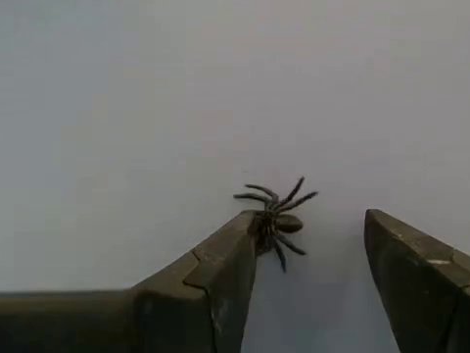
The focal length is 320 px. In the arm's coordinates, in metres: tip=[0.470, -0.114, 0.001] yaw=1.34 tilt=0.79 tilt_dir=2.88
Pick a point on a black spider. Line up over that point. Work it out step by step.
Black spider: at (275, 220)
Spot straight below the gripper: (308, 229)
Offset right in the picture: about -0.011 m
Offset up in the picture: about 0.003 m
Picture right, in the arm's axes = (cos(yaw), sin(yaw)) = (cos(1.34), sin(1.34)) = (0.229, 0.973)
Picture up, in the arm's axes = (-sin(yaw), cos(yaw)) = (-0.973, 0.229)
Move = offset right * picture right + offset up * picture up = -0.011 * (0.229, 0.973) + 0.003 * (-0.973, 0.229) = (-0.005, -0.010) m
Target = tip + move = (0.470, -0.114) + (-0.005, -0.010) = (0.465, -0.124) m
Distance to move = sqrt((-0.005)^2 + (-0.010)^2) = 0.011 m
Lined up before the move (within 0.02 m)? 0.011 < 0.02, so yes
